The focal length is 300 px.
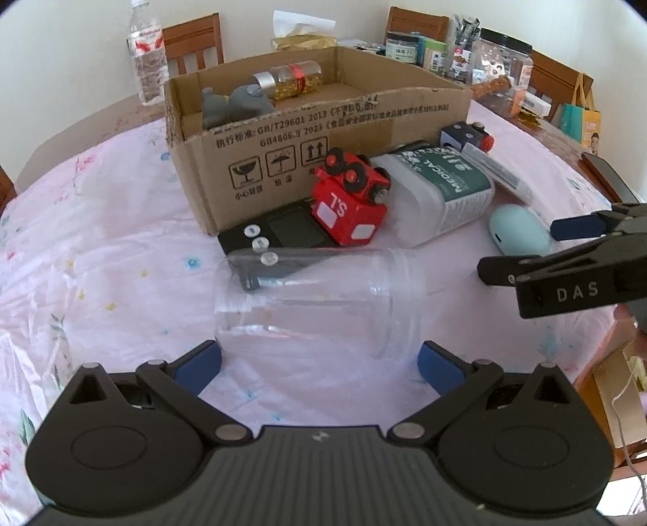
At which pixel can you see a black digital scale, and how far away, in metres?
[275, 235], 0.189 metres

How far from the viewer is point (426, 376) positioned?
0.406 ft

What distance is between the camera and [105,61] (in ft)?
2.37

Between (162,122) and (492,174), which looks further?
(162,122)

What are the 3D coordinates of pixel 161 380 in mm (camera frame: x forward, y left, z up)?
(78, 48, -33)

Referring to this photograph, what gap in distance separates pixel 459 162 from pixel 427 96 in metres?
0.06

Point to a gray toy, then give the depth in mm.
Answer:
(235, 103), 243 mm

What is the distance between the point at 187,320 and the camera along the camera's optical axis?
160 millimetres

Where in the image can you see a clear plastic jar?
(311, 302)

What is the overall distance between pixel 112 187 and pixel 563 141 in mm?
653

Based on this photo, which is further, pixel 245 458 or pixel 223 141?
pixel 223 141

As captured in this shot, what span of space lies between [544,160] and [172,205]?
1.400ft

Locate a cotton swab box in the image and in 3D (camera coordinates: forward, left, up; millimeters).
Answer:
[441, 190], at (167, -73, 50)

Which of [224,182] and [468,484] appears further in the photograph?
[224,182]

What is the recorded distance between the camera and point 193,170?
0.506 ft

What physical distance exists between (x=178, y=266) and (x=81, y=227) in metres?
0.13

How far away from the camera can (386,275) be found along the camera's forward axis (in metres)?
0.13

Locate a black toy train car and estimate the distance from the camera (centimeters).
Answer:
(465, 136), 21.1 centimeters

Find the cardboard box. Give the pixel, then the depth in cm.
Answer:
(307, 134), 17.5 cm

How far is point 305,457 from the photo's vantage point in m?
0.05

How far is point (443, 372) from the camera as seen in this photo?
10.7 cm

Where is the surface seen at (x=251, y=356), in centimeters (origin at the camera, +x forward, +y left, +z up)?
(14.8, 3.5, -4.3)

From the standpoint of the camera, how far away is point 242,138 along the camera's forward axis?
0.513 feet
